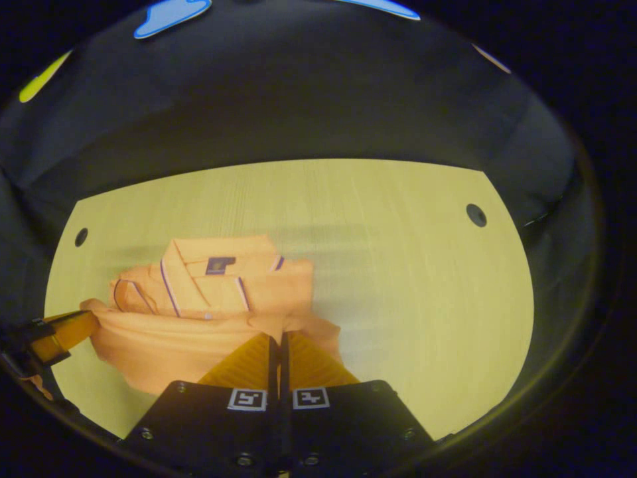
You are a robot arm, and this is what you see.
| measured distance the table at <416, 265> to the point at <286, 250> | 0.187 m |
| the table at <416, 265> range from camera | 0.284 m |
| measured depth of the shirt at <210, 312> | 0.217 m |
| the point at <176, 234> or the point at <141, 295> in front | The point at <141, 295> |
